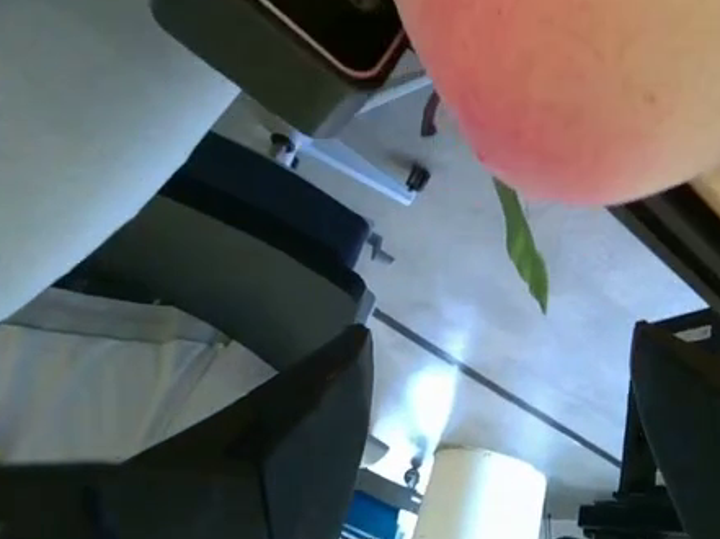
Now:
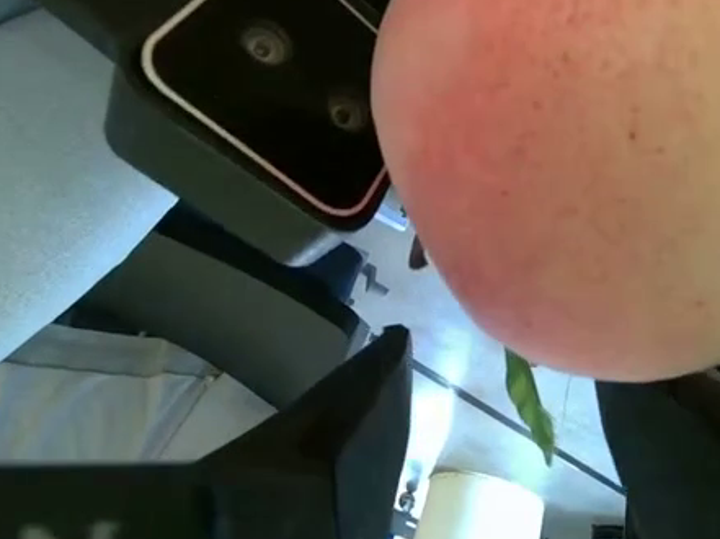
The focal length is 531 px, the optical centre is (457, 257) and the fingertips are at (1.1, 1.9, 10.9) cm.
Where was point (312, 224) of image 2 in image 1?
[336, 85]
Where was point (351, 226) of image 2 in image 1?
[369, 87]
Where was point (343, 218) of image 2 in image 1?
[361, 80]
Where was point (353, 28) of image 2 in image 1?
out of view
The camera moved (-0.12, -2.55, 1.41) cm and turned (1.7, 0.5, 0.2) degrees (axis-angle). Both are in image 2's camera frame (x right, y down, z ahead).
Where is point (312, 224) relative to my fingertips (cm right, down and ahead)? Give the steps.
In image 1: (336, 85)
Lens distortion: small
Corrected for the turn = (336, 85) rotated by (-1.7, -0.5, -0.2) degrees = (332, 102)
Shift in y = 102 - 224 = -122 px
Pixels from centre = 102 - 257 = -155 px
Depth = (focal length × move down - pixels from centre × move ahead) / shift = (531 × (-2.55) - (-155) × 1.41) / (-122) = (-1354.05 - (-218.55)) / (-122) = -1135.5 / (-122) = 9.3 cm
Right of the camera = (x - centre x) × depth / focal length = (312 - 457) × 9.3 / 531 = -2.5 cm
Down from the camera = (y - centre y) × depth / focal length = (224 - 257) × 9.3 / 531 = -0.6 cm
Offset = (right, down, depth) - fingertips = (-2.5, -0.6, 9.3) - (1.1, 1.9, 10.9) = (-3.6, -2.5, -1.6) cm
Between the fingers? no
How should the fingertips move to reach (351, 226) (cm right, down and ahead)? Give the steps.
In image 1: (369, 87)
Lens distortion: small
Corrected for the turn = (369, 87) rotated by (-1.7, -0.5, -0.2) degrees = (364, 104)
Shift in y = 104 - 226 = -122 px
Pixels from centre = 104 - 257 = -153 px
Depth = (focal length × move down - pixels from centre × move ahead) / shift = (531 × (-2.55) - (-153) × 1.41) / (-122) = (-1354.05 - (-215.73)) / (-122) = -1138.32 / (-122) = 9.3 cm
Right of the camera = (x - centre x) × depth / focal length = (351 - 457) × 9.3 / 531 = -1.9 cm
Down from the camera = (y - centre y) × depth / focal length = (226 - 257) × 9.3 / 531 = -0.5 cm
Offset = (right, down, depth) - fingertips = (-1.9, -0.5, 9.3) - (1.1, 1.9, 10.9) = (-3.0, -2.4, -1.6) cm
Between the fingers? no
